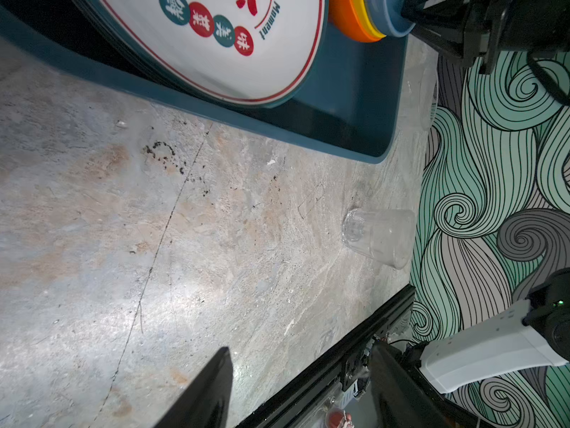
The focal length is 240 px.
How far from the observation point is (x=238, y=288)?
10.10 inches

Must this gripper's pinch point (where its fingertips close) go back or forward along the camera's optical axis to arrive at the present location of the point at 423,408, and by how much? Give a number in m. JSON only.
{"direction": "back", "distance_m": 0.033}

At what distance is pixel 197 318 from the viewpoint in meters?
0.229

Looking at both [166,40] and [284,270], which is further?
[284,270]

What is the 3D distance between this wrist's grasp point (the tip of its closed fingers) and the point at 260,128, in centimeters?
12.8

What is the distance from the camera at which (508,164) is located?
554mm

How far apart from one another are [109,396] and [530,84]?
875 millimetres

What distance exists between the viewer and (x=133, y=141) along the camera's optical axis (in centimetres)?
17.8

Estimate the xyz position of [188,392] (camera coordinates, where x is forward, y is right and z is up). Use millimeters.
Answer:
(70, -28, -48)

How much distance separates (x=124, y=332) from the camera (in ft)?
0.621

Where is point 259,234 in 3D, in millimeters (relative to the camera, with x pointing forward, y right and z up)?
(267, -27, -22)

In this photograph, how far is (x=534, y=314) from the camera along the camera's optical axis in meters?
0.242

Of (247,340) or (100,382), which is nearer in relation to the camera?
(100,382)

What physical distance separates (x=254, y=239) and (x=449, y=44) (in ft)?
0.935

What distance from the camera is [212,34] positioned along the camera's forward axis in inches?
6.90

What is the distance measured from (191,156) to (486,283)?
0.758m

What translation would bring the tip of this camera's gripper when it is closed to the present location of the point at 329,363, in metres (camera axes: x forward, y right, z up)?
(0.315, 0.073, -0.190)

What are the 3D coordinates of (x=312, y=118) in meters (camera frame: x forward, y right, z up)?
(0.293, 0.035, 0.108)

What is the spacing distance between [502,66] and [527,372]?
0.706 meters

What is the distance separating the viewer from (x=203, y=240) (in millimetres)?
223

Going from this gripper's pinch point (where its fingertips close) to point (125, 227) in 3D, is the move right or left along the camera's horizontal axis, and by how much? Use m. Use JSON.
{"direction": "left", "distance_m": 0.120}

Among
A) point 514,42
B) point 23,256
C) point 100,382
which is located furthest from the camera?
point 514,42

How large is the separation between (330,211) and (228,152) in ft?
0.595

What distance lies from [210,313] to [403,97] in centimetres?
50.3

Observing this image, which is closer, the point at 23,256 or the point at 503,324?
the point at 23,256

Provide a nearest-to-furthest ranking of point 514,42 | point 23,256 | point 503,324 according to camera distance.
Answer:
point 23,256 < point 514,42 < point 503,324

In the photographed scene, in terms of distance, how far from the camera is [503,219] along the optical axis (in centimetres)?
56.5
